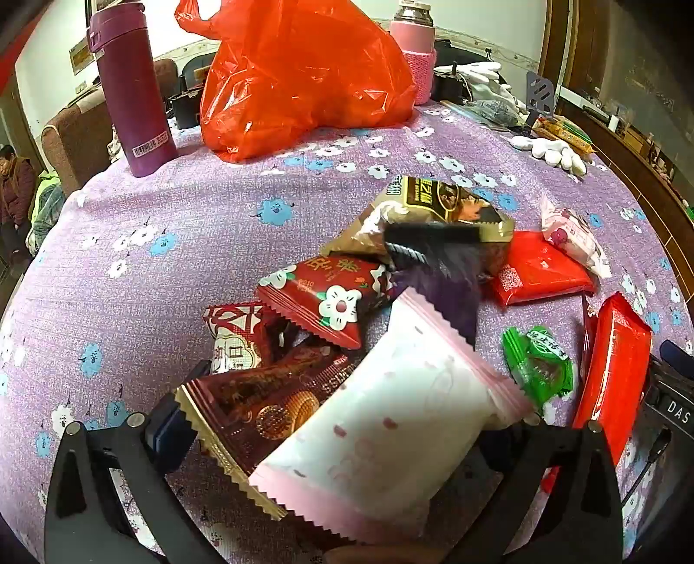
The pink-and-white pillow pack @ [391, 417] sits 6.7 centimeters from the camera.
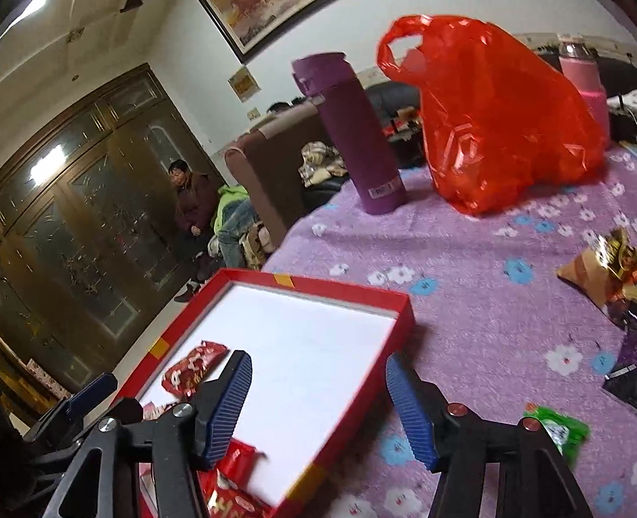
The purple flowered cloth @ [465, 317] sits 17.6 centimeters from the camera.
